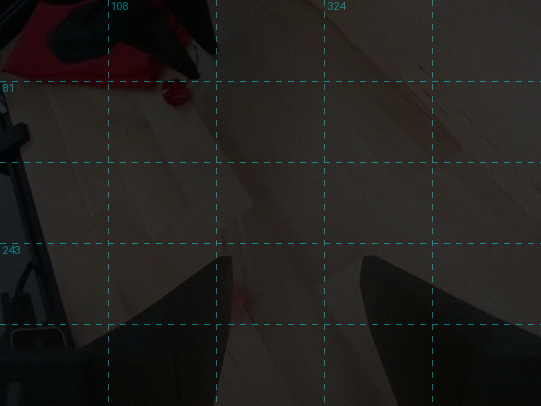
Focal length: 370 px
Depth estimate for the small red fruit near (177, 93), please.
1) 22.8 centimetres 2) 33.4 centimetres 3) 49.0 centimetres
2
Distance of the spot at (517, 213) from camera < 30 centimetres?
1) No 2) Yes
2
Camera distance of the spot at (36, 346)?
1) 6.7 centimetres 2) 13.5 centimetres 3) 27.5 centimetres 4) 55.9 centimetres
3
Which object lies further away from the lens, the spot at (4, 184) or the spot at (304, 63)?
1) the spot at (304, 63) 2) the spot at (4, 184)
2
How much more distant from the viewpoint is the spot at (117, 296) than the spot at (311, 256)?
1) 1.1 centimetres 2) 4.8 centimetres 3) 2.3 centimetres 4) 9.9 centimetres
2
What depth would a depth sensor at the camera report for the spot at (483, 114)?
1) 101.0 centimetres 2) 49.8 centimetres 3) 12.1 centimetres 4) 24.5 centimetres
4
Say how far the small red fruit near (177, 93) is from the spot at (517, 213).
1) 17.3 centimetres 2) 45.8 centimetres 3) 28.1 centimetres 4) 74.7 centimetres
3
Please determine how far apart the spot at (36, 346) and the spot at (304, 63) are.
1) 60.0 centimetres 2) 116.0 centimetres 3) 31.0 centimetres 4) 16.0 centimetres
3
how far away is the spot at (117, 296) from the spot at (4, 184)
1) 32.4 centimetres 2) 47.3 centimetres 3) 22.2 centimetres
3
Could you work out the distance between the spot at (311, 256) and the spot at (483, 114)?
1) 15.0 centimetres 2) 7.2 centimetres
1
